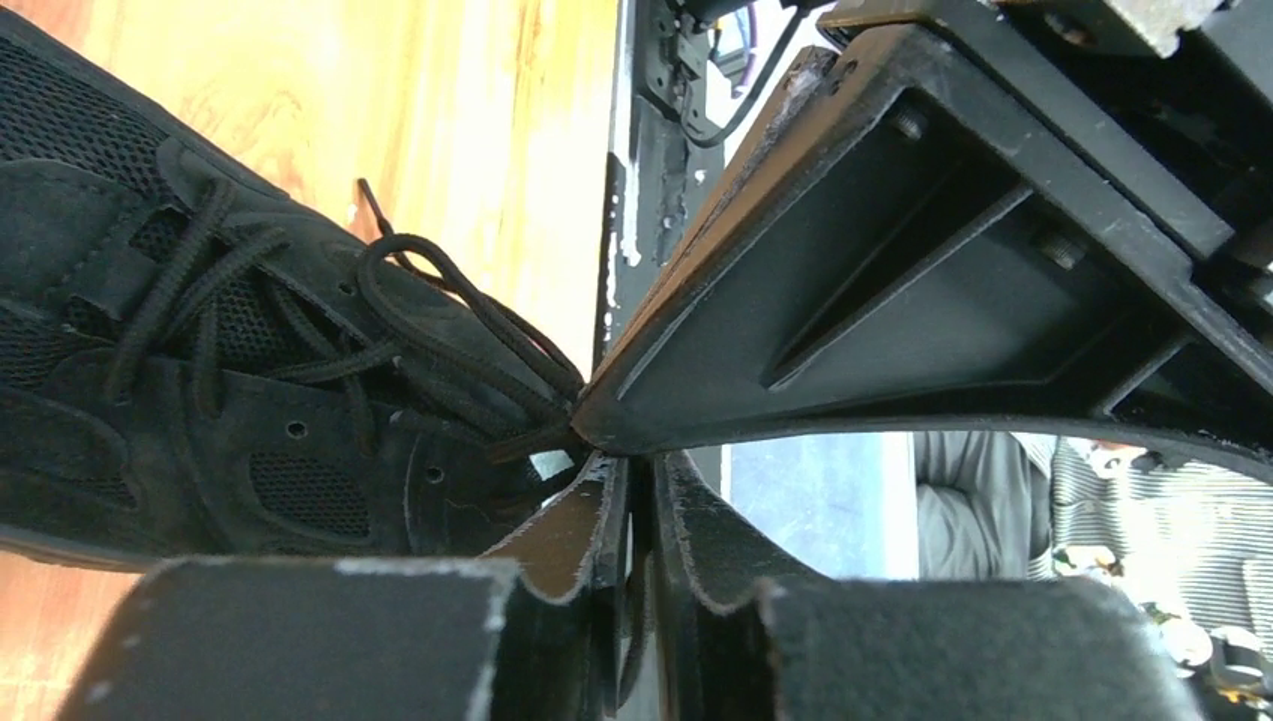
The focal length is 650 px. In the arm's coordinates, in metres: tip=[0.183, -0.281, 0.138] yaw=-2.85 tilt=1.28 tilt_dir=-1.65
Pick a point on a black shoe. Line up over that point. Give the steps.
Black shoe: at (267, 404)
Going straight down, the gripper lands at: (641, 442)
Error right in the picture ≈ -0.060 m
Error up in the picture ≈ 0.005 m
Picture right, in the arm's axes = (cos(yaw), sin(yaw)) = (cos(-2.85), sin(-2.85)) = (-0.958, -0.287)
Picture up, in the arm's axes = (-sin(yaw), cos(yaw)) = (0.287, -0.958)
Move = error right · picture right + error up · picture up = -0.060 · (-0.958, -0.287) + 0.005 · (0.287, -0.958) = (0.059, 0.012) m
New position = tip + move = (0.183, -0.281) + (0.059, 0.012) = (0.242, -0.269) m
Distance to move = √(0.059² + 0.012²) = 0.060 m
Lined up before the move (within 0.02 m)? 0.060 ≥ 0.02, so no
